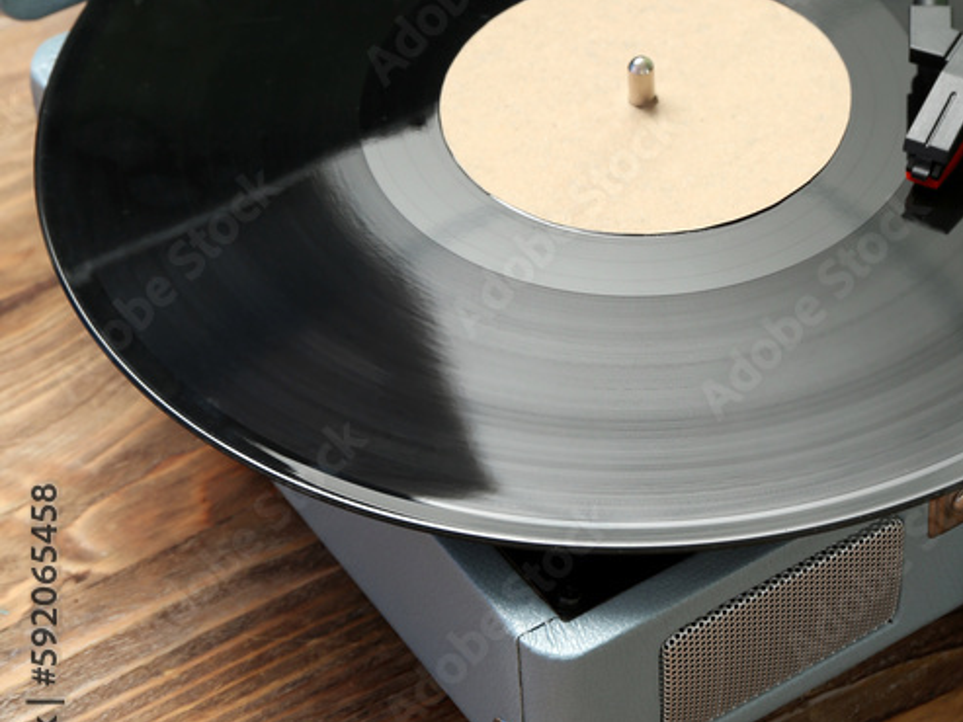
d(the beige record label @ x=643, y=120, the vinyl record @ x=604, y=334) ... 8.2 cm.
